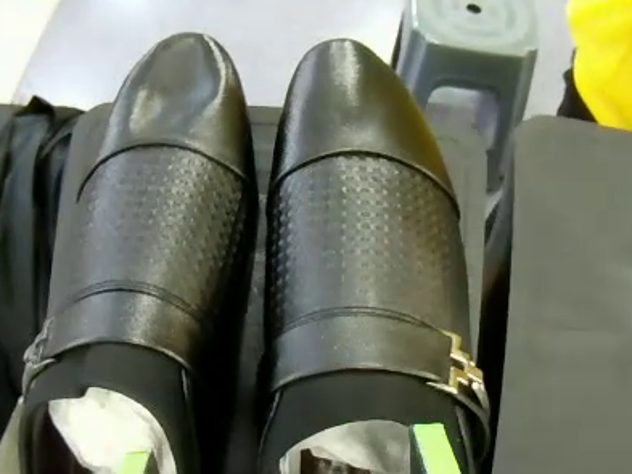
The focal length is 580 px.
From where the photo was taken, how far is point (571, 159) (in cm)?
28.1

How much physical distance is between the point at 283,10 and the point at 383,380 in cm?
172.7

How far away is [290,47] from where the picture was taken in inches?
64.88

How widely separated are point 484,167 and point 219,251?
0.455 ft

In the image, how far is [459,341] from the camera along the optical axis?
0.199 metres

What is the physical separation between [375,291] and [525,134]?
14.4cm

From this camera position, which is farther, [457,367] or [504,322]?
[504,322]

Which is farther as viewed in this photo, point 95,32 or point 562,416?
point 95,32

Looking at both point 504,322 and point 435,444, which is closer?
point 435,444

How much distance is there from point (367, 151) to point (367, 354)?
8.6 cm

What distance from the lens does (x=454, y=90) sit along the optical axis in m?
1.180

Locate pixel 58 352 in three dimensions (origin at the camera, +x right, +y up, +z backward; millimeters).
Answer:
(-89, -39, -185)

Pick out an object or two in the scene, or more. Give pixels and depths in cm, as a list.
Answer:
- low matte-black metal stand [627, 354]: 26.2 cm

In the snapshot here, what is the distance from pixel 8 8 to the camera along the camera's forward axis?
1.816 m

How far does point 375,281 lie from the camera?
0.650 ft

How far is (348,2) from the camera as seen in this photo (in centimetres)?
173.5

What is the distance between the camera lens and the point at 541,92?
1543 millimetres

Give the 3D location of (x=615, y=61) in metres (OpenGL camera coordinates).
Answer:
(0.270, 0.163, -0.467)
